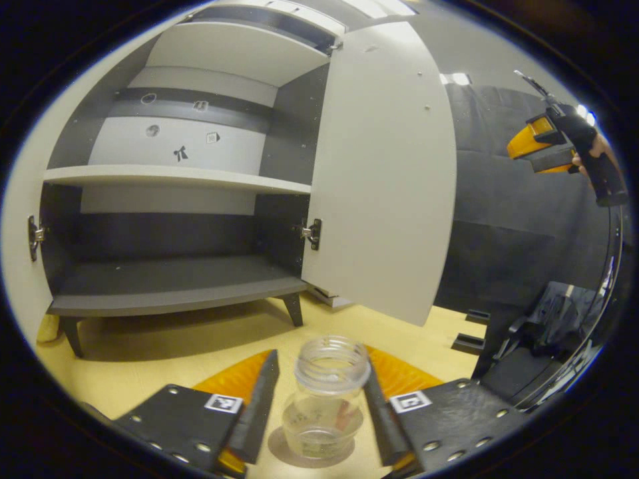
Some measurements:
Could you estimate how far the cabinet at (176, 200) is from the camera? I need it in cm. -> about 42.3 cm
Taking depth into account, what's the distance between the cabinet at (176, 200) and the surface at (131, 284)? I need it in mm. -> about 261 mm
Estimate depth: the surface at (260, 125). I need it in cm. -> about 55.7 cm
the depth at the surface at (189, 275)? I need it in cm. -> about 34.4 cm
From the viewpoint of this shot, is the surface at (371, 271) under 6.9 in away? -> no
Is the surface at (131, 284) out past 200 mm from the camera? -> yes
